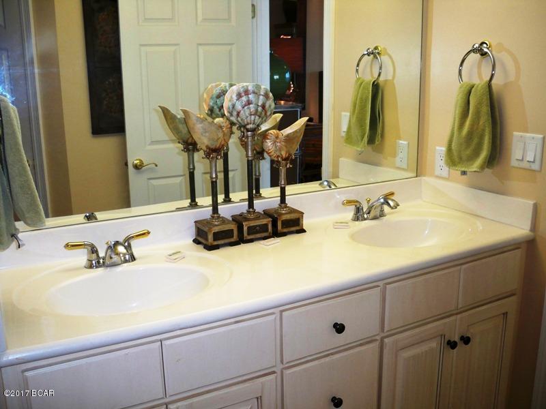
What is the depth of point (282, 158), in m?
1.795
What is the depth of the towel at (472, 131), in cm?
192.8
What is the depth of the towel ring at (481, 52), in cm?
190.4
